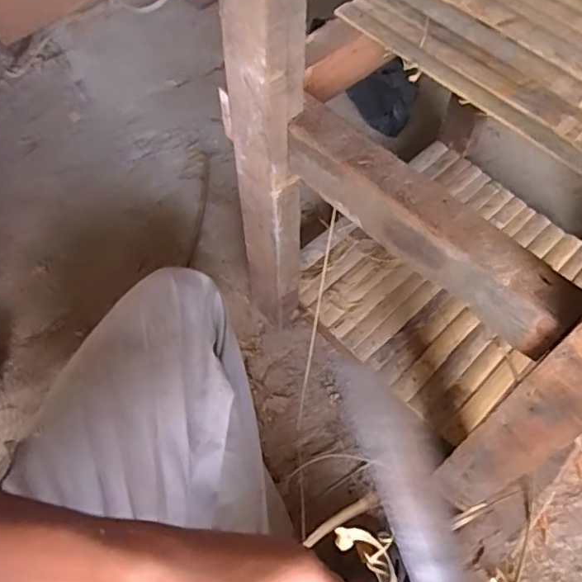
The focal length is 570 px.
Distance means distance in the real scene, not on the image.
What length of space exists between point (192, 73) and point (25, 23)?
1.368 feet

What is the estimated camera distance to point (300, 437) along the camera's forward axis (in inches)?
31.22

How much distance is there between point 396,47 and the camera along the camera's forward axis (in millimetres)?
546

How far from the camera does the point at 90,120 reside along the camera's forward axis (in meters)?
1.11

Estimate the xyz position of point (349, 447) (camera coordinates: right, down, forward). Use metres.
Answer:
(0.082, 0.215, 0.780)

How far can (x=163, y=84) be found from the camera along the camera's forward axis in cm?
110.8

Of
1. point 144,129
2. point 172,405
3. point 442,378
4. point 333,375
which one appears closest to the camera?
point 172,405

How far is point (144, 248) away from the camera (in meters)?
0.96

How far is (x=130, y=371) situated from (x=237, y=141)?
0.25 metres

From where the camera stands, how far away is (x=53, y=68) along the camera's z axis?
116.2cm

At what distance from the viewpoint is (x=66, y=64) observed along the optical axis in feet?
3.83

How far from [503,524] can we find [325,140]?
0.52 metres

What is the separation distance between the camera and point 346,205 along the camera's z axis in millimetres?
512

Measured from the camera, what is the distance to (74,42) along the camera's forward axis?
1.17m

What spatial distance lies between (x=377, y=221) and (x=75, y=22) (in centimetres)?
98.8

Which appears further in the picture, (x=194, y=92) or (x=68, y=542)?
(x=194, y=92)

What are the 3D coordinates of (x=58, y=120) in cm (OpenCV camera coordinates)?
(-45.0, -33.3, 111.9)

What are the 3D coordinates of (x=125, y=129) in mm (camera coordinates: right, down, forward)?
(-309, -304, 1075)

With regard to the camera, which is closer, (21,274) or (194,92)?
(21,274)

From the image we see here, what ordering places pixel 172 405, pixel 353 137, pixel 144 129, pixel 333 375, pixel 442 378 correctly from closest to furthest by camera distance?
pixel 353 137 → pixel 172 405 → pixel 442 378 → pixel 333 375 → pixel 144 129

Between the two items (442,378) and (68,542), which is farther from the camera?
(442,378)

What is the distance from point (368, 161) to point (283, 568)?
1.028 feet

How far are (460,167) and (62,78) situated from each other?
0.80 metres
